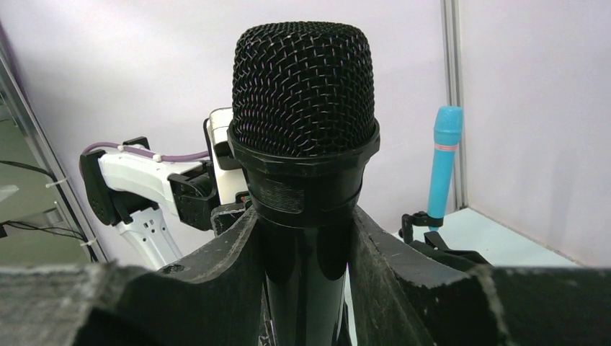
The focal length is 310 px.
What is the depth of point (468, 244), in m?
0.777
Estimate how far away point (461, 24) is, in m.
0.803
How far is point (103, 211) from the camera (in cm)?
46.3
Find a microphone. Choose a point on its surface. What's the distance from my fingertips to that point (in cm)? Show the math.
Where the fingertips would meet: at (306, 210), depth ~ 14.9 cm
Microphone: at (448, 122), depth ~ 50.4 cm
Ahead = object depth - fingertip depth = 50.4 - 14.9 = 35.5 cm
Right of the fingertips ~ 23.0 cm
Down from the fingertips ~ -10.2 cm
Straight-line distance = sqrt(ahead**2 + right**2 + down**2) = sqrt(35.5**2 + 23.0**2 + (-10.2)**2) = 43.5 cm
